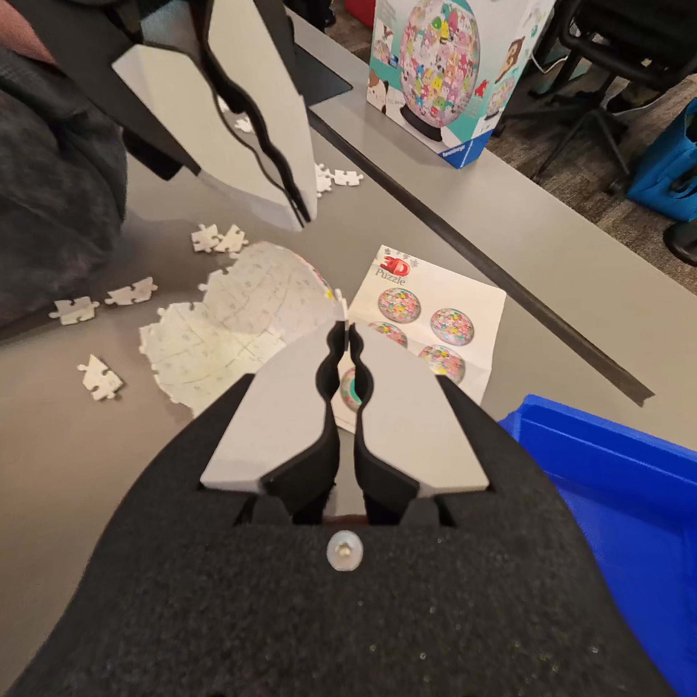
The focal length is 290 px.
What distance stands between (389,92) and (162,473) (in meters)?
0.531

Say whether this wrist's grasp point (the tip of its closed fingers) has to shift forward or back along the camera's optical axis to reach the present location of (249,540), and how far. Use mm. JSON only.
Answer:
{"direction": "back", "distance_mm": 93}

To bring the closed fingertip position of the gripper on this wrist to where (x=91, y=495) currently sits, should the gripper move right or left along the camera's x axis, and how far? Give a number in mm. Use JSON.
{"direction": "left", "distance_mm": 194}

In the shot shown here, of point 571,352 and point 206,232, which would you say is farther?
point 206,232

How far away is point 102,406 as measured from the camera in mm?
248

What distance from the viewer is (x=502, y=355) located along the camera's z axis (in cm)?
29.3

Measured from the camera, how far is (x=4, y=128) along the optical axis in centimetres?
16.6

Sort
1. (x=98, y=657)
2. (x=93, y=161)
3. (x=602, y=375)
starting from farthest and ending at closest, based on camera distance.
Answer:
1. (x=602, y=375)
2. (x=93, y=161)
3. (x=98, y=657)

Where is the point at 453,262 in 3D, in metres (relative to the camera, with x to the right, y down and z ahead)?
(0.121, -0.099, 0.337)

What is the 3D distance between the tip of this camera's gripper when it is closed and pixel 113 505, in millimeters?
231

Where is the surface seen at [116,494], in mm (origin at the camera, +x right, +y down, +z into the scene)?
(-177, 112, 223)

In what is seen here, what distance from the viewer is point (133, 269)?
0.995 feet

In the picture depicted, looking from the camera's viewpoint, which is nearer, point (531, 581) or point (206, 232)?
point (531, 581)

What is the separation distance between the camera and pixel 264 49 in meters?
0.127

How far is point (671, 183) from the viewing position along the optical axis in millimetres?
1262

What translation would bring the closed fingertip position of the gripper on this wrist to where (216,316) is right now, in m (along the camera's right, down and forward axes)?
(-0.090, -0.012, 0.059)

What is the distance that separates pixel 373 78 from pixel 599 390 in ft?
1.619

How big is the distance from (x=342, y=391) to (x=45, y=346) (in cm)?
27.2

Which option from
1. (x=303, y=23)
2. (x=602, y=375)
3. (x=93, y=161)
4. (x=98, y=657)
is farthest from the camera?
(x=303, y=23)

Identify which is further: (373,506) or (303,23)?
(303,23)

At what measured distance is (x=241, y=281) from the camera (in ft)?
0.653

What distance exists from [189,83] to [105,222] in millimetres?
182

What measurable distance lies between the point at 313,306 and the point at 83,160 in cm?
20.3

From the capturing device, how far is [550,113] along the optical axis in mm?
1494

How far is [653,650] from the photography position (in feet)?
0.674

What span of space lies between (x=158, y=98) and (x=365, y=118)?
410 millimetres

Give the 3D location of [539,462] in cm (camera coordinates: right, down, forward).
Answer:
(15.3, 9.1, 23.4)
